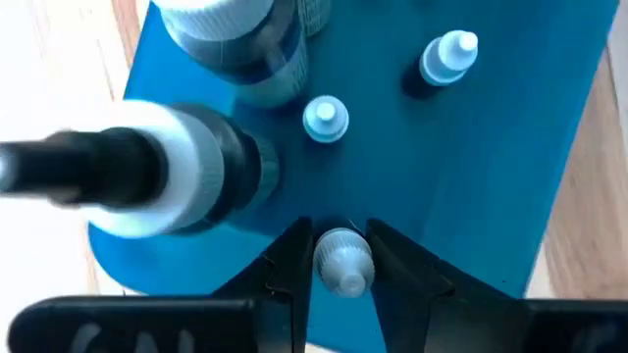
Q1. Would the white-capped bottle make it through a 30 mm-wide passage?
A1. yes

Q2. Camera distance of the white-capped bottle?
A2. about 88 mm

Q3. how far away is the box from the camera in this shot
A3. about 150 mm

Q4. What's the 3D distance the box at x=510, y=168 to the white-capped bottle at x=342, y=264?
A4. about 109 mm

